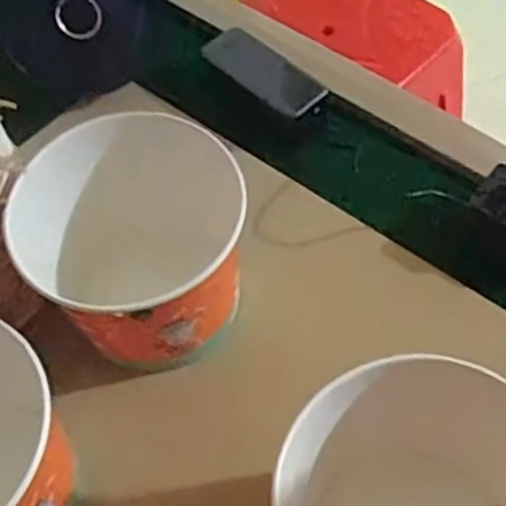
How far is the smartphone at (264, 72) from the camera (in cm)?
72.6
